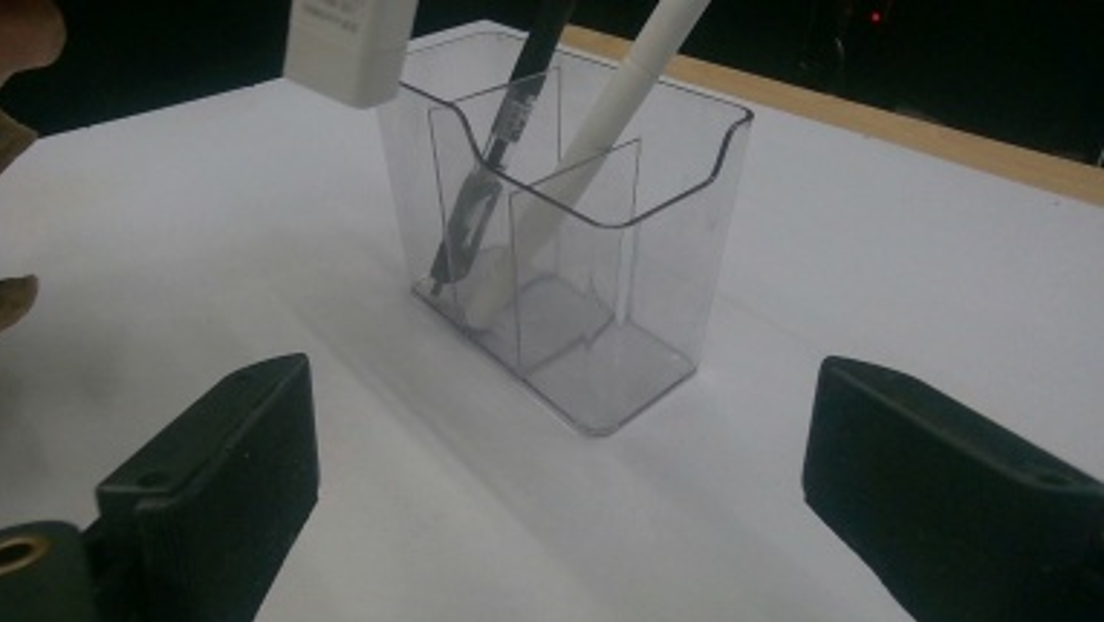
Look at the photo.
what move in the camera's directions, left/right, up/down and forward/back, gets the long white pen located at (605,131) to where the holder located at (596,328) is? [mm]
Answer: 6 to the left; 66 down; 15 back
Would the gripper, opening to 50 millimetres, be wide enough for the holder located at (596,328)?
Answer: no
